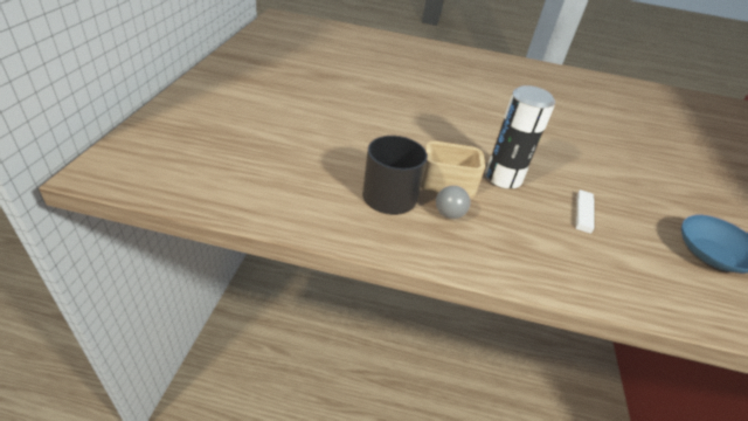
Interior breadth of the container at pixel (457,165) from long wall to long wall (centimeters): 4.5
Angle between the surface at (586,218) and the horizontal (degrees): 0
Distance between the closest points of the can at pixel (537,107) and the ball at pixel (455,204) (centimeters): 7.9
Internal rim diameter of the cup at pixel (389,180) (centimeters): 6.9
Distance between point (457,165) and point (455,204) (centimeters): 6.5
